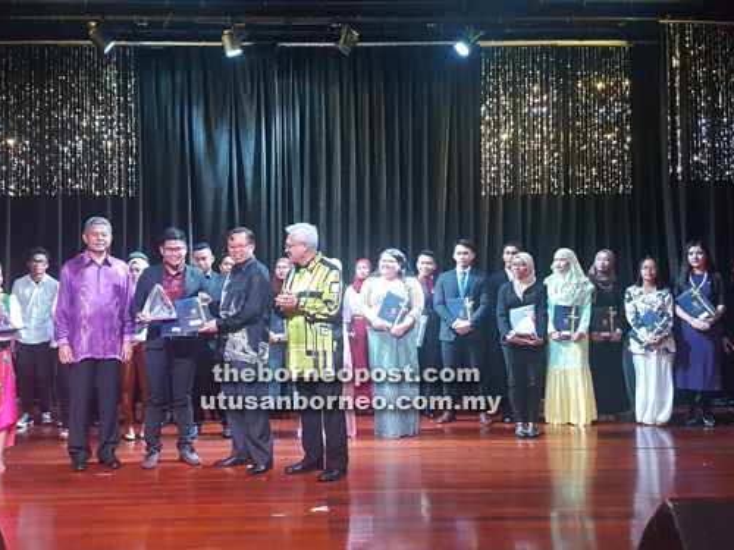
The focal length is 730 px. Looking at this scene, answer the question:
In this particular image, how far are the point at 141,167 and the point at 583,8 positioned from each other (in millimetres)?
4836

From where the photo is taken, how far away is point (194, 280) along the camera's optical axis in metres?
4.73

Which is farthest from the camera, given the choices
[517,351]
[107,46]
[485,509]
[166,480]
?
[107,46]

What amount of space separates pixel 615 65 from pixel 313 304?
5.39 meters

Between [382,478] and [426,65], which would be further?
[426,65]

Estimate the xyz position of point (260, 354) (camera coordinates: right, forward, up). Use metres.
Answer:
(-0.66, 4.46, -0.49)

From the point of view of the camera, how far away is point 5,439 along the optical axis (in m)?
4.52

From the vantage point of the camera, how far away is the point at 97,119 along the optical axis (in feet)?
24.8

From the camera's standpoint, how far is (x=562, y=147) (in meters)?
7.93

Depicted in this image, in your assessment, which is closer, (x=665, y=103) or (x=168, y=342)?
(x=168, y=342)

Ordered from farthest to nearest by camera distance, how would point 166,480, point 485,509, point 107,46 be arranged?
1. point 107,46
2. point 166,480
3. point 485,509

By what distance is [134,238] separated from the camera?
7663mm

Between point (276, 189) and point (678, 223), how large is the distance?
429 centimetres

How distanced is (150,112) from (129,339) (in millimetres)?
3648

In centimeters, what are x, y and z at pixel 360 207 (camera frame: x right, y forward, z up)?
(-7, 787, 73)

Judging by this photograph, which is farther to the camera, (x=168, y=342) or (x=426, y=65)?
(x=426, y=65)

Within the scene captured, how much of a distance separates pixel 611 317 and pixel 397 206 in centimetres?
251

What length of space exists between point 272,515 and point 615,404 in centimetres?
426

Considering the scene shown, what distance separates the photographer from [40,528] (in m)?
3.27

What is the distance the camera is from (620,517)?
3.45 meters

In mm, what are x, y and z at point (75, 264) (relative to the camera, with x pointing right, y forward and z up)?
(-1844, 4565, 65)

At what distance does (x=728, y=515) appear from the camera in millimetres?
2030

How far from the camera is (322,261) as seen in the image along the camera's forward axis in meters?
4.27
